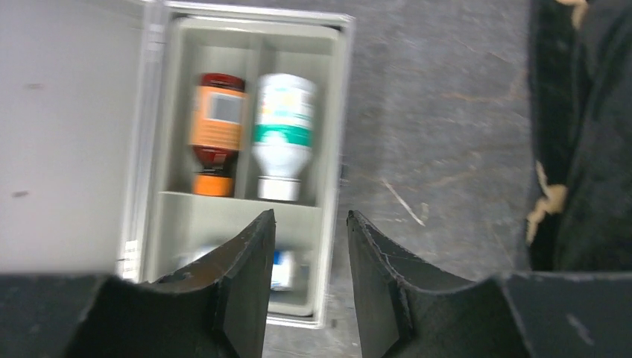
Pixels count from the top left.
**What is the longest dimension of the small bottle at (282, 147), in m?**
About 0.101 m

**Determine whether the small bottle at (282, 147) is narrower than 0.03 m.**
No

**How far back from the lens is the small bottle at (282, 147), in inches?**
About 10.0 in

